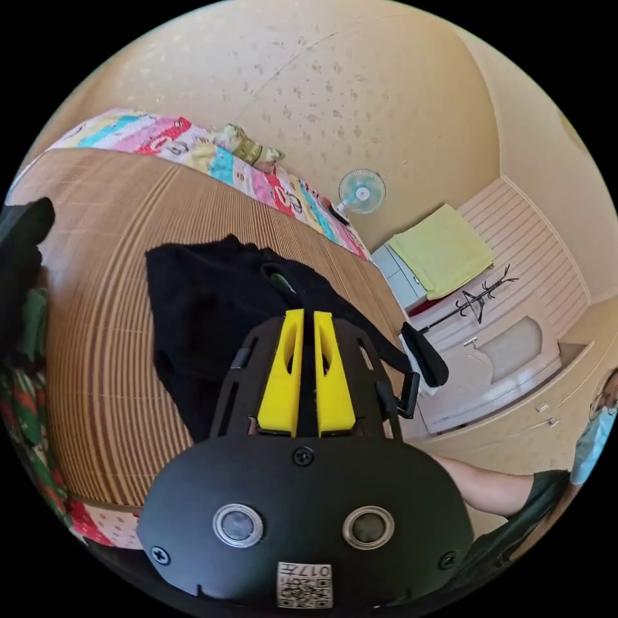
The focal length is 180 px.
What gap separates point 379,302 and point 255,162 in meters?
1.25

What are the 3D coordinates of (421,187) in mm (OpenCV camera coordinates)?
(1443, -1651, 1747)

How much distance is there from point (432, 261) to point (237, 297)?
255.4 centimetres

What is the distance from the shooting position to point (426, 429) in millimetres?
2268

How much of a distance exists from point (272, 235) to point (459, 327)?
274.2cm

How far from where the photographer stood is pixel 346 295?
792mm

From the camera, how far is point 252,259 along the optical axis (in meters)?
0.47

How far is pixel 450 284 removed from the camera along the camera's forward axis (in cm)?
189.2

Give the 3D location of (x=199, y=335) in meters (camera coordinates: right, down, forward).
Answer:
(-0.184, 0.034, 0.267)

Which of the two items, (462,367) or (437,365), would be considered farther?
(462,367)

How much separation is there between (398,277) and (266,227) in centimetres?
221.9

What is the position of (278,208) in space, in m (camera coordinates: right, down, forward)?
(-0.169, -0.557, 0.847)

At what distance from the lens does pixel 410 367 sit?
33.29 inches

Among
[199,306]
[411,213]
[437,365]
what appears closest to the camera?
[199,306]

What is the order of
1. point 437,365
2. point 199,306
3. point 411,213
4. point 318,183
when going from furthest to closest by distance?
1. point 411,213
2. point 318,183
3. point 437,365
4. point 199,306

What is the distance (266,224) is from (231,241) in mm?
273

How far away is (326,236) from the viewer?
105.4 centimetres

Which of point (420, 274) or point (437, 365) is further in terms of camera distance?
point (420, 274)

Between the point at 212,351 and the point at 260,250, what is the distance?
14.70 inches

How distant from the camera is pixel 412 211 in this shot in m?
2.09

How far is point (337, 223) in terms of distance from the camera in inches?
56.32

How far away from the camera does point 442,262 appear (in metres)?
1.98
